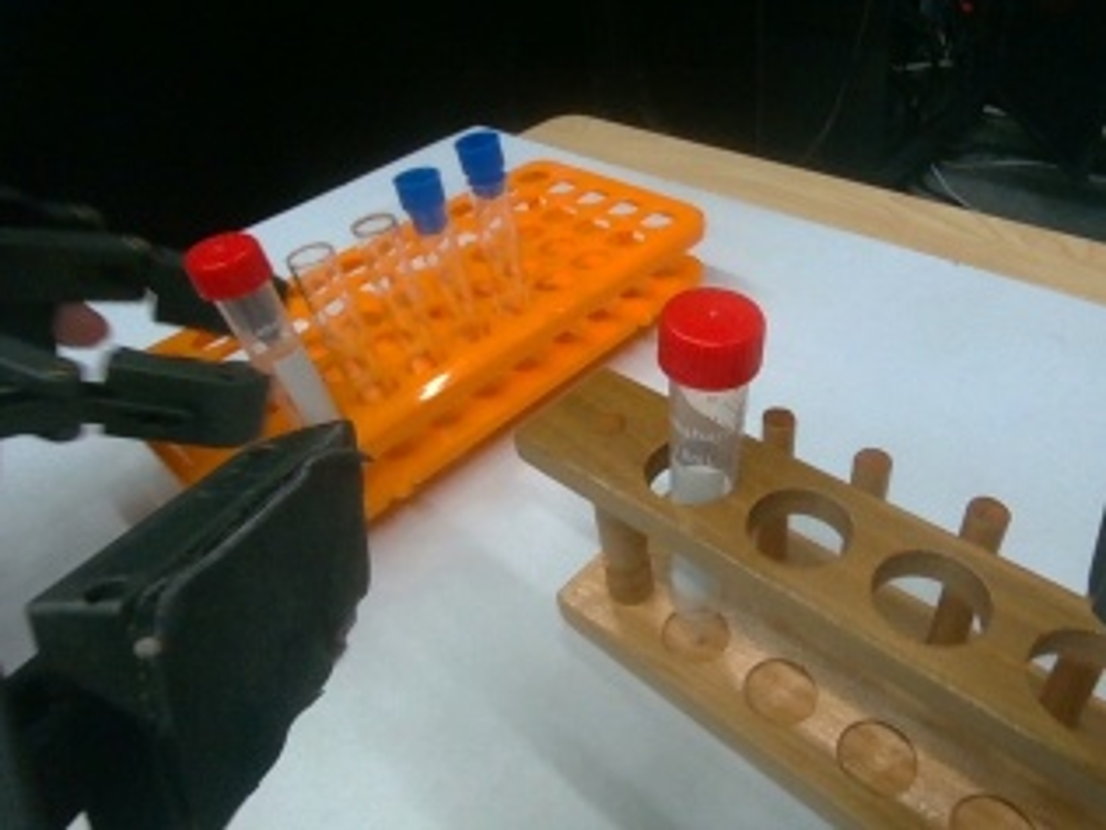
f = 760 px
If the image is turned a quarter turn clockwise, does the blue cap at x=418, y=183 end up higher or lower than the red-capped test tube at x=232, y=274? Lower
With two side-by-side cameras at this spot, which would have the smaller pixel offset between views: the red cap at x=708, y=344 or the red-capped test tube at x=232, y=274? The red-capped test tube
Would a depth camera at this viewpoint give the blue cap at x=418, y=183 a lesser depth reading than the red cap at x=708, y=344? No
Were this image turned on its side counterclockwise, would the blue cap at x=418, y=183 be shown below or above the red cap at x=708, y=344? Below
